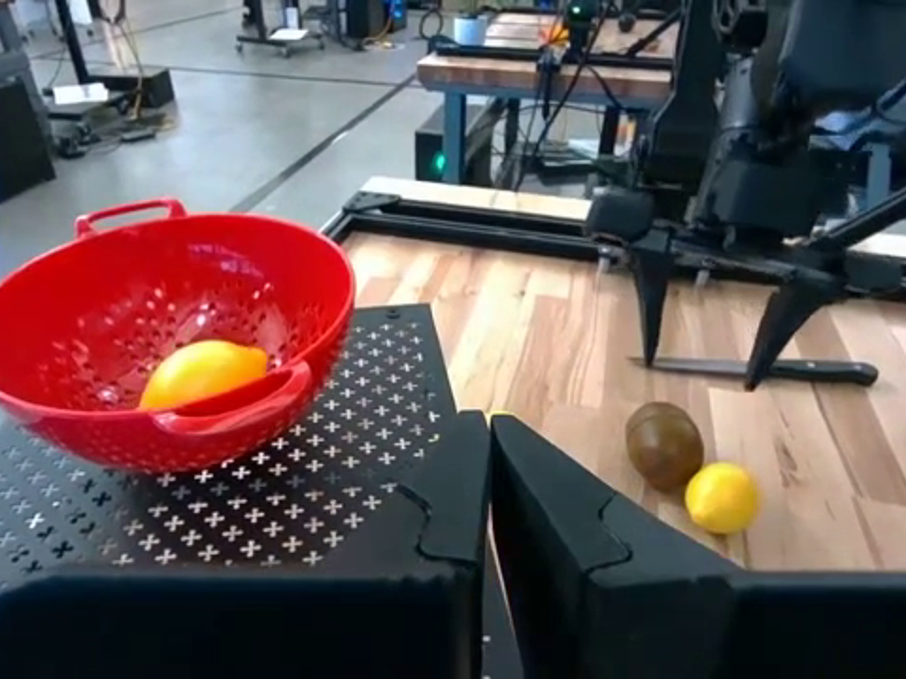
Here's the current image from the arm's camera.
Is the red colander seen at (161, 283) or is the brown fruit seen at (665, 444) the farther one from the camera?
The brown fruit.
Find the true width of the brown fruit seen at (665, 444). [centimetres] No need to be exact. Write numbers in words.
Five centimetres.
Judging by the image, how wide do you think the yellow fruit seen at (720, 493) is? [centimetres] No need to be exact. Write numbers in words.
Four centimetres.
Give the depth of the yellow fruit seen at (720, 493) relative to the camera. [centimetres] No need to be exact. Write numbers in words.
Thirty-nine centimetres.
